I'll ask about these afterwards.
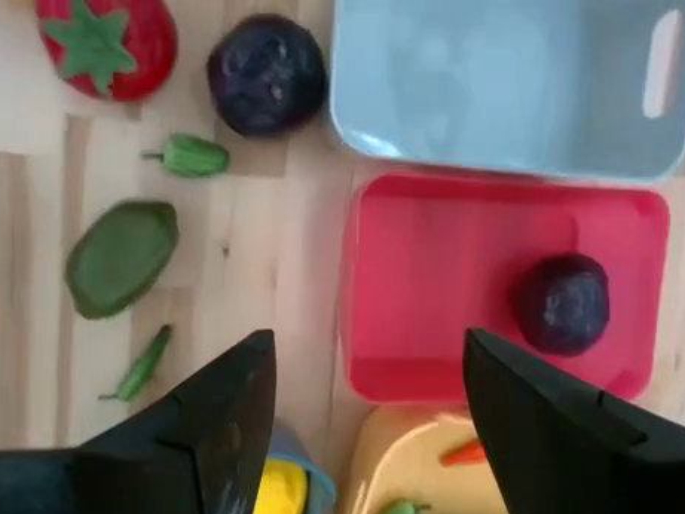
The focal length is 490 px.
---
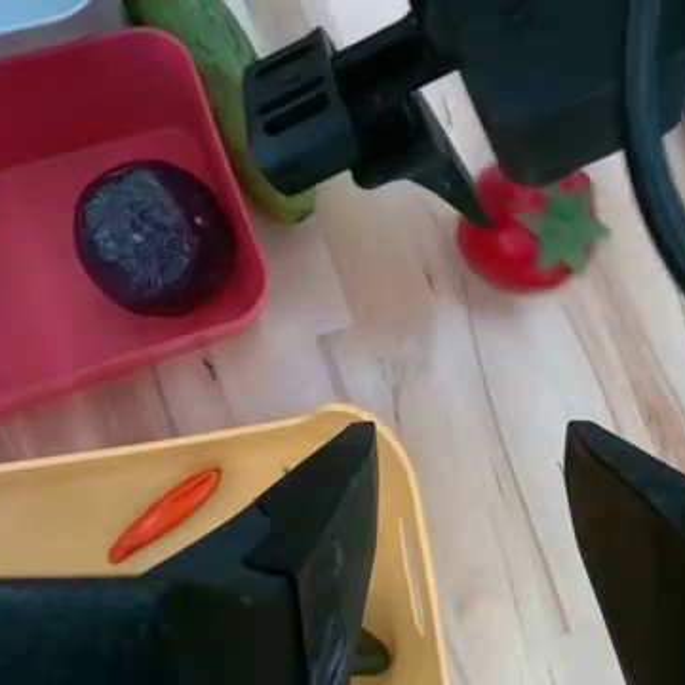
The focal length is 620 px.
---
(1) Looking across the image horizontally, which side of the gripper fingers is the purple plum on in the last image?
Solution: left
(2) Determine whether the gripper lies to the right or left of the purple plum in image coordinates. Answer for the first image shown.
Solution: left
